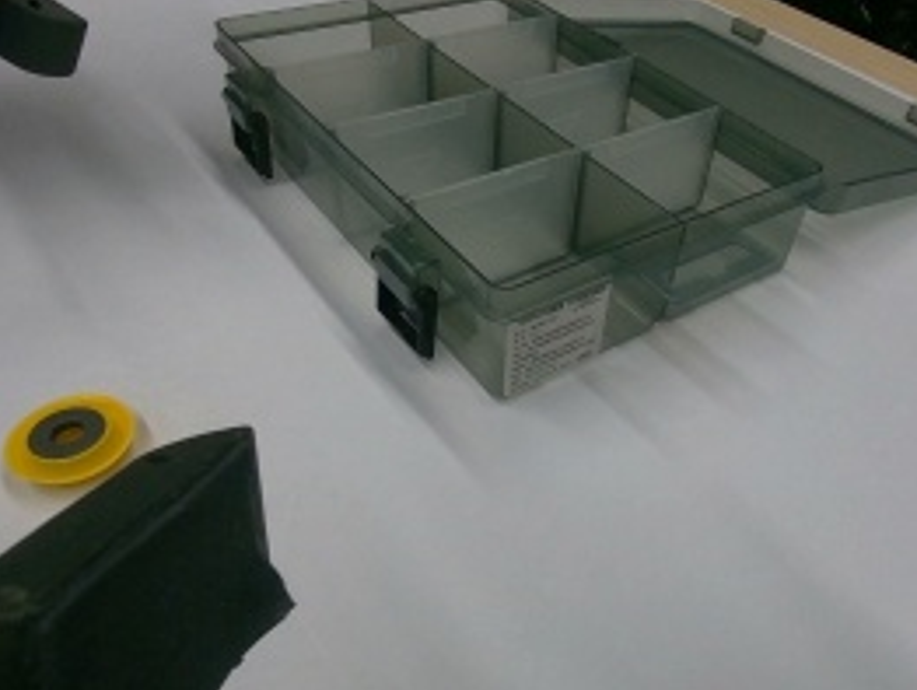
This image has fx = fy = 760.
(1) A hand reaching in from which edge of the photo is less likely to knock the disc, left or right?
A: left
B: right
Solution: B
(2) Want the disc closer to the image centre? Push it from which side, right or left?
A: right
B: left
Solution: B
